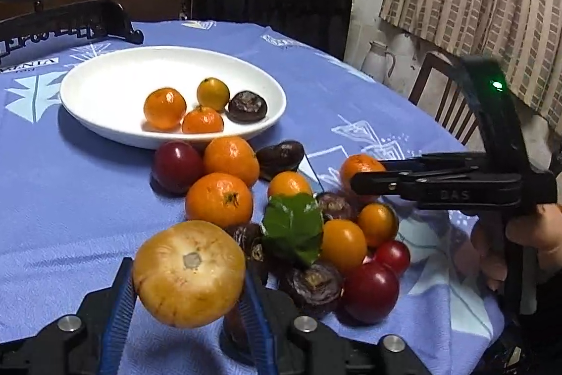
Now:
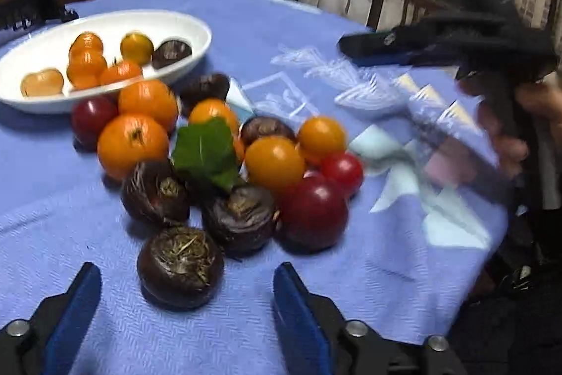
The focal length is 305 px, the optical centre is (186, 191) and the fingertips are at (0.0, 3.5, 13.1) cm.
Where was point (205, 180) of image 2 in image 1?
[290, 253]
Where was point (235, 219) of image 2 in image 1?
[311, 291]
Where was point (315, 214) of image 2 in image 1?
[374, 296]
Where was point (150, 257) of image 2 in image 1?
[243, 318]
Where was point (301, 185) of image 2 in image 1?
[364, 267]
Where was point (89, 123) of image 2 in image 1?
[174, 169]
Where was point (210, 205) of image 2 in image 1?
[289, 274]
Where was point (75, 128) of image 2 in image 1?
[157, 169]
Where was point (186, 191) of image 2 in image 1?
[268, 258]
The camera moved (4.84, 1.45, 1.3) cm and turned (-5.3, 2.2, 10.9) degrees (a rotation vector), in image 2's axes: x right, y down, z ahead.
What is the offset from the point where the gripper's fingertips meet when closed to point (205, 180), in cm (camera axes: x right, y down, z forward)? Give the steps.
Match in image 1: (290, 253)
Lens distortion: too large to triangulate
Depth by eye ~ 15.9 cm
Right of the camera = (x - centre x) * depth / focal length = (205 - 186) * 15.9 / 305 = 1.0 cm
Down from the camera = (y - centre y) * depth / focal length = (180 - 191) * 15.9 / 305 = -0.6 cm
Offset = (right, down, depth) - fingertips = (1.0, -0.6, 15.9) - (0.0, 3.5, 13.1) = (1.0, -4.1, 2.8) cm
Between the fingers? no
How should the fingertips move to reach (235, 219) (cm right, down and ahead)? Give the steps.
Match in image 1: (311, 291)
Lens distortion: too large to triangulate
Depth by eye ~ 15.2 cm
Right of the camera = (x - centre x) * depth / focal length = (235 - 186) * 15.2 / 305 = 2.4 cm
Down from the camera = (y - centre y) * depth / focal length = (219 - 191) * 15.2 / 305 = 1.4 cm
Offset = (right, down, depth) - fingertips = (2.4, 1.4, 15.2) - (0.0, 3.5, 13.1) = (2.4, -2.1, 2.1) cm
Between the fingers? no
